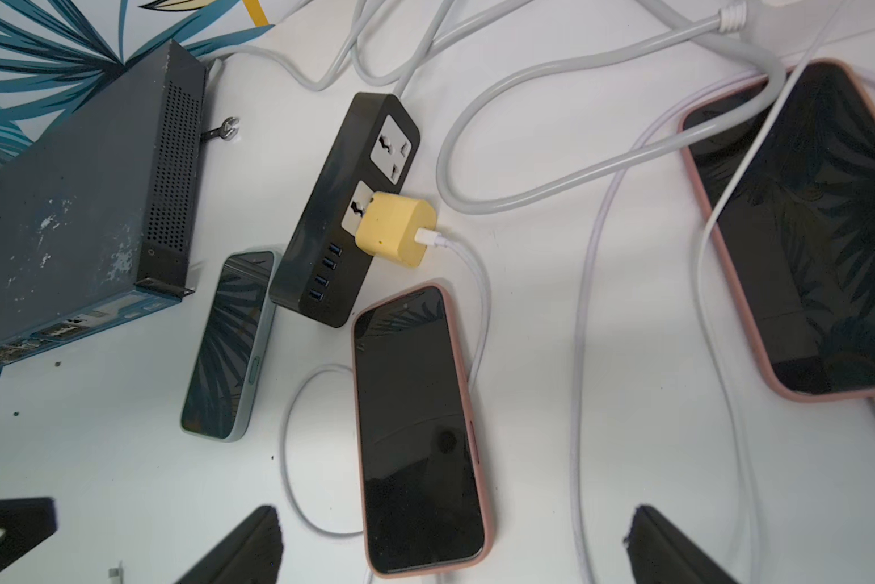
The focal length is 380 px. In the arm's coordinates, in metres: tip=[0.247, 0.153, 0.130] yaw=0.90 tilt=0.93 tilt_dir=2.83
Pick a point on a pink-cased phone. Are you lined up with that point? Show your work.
Pink-cased phone: pixel (420, 432)
Where the gripper would land if lowered straight down: (553, 499)
Offset right in the picture ~ -0.070 m
Offset up in the picture ~ 0.032 m
Picture right, in the arm's axes = (cos(yaw), sin(yaw)) = (cos(0.90), sin(0.90)) = (0.622, 0.783)
Picture up, in the arm's axes = (-sin(yaw), cos(yaw)) = (-0.783, 0.622)
Move = offset right * picture right + offset up * picture up = -0.070 * (0.622, 0.783) + 0.032 * (-0.783, 0.622) = (-0.069, -0.035) m
New position = tip + move = (0.247, 0.153) + (-0.069, -0.035) = (0.178, 0.118) m
Distance to move = sqrt((-0.069)**2 + (-0.035)**2) = 0.077 m
Lined up (within 0.02 m)? 0.077 >= 0.02, so no
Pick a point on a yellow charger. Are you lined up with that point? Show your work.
Yellow charger: pixel (394, 228)
Where the gripper would land if lowered straight down: (553, 499)
Offset right in the picture ~ -0.084 m
Offset up in the picture ~ 0.152 m
Picture right, in the arm's axes = (cos(yaw), sin(yaw)) = (cos(0.90), sin(0.90)) = (0.622, 0.783)
Picture up, in the arm's axes = (-sin(yaw), cos(yaw)) = (-0.783, 0.622)
Move = offset right * picture right + offset up * picture up = -0.084 * (0.622, 0.783) + 0.152 * (-0.783, 0.622) = (-0.171, 0.029) m
New position = tip + move = (0.247, 0.153) + (-0.171, 0.029) = (0.076, 0.182) m
Distance to move = sqrt((-0.171)**2 + 0.029**2) = 0.173 m
Lined up (within 0.02 m)? 0.173 >= 0.02, so no
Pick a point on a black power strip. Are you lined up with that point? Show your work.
Black power strip: pixel (346, 208)
Where the gripper would land if lowered straight down: (553, 499)
Offset right in the picture ~ -0.113 m
Offset up in the picture ~ 0.166 m
Picture right, in the arm's axes = (cos(yaw), sin(yaw)) = (cos(0.90), sin(0.90)) = (0.622, 0.783)
Picture up, in the arm's axes = (-sin(yaw), cos(yaw)) = (-0.783, 0.622)
Move = offset right * picture right + offset up * picture up = -0.113 * (0.622, 0.783) + 0.166 * (-0.783, 0.622) = (-0.200, 0.015) m
New position = tip + move = (0.247, 0.153) + (-0.200, 0.015) = (0.047, 0.168) m
Distance to move = sqrt((-0.200)**2 + 0.015**2) = 0.201 m
Lined up (within 0.02 m)? 0.201 >= 0.02, so no
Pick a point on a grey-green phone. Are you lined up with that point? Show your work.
Grey-green phone: pixel (229, 344)
Where the gripper would land if lowered straight down: (553, 499)
Offset right in the picture ~ -0.254 m
Offset up in the picture ~ 0.103 m
Picture right, in the arm's axes = (cos(yaw), sin(yaw)) = (cos(0.90), sin(0.90)) = (0.622, 0.783)
Picture up, in the arm's axes = (-sin(yaw), cos(yaw)) = (-0.783, 0.622)
Move = offset right * picture right + offset up * picture up = -0.254 * (0.622, 0.783) + 0.103 * (-0.783, 0.622) = (-0.239, -0.135) m
New position = tip + move = (0.247, 0.153) + (-0.239, -0.135) = (0.008, 0.018) m
Distance to move = sqrt((-0.239)**2 + (-0.135)**2) = 0.274 m
Lined up (within 0.02 m)? 0.274 >= 0.02, so no
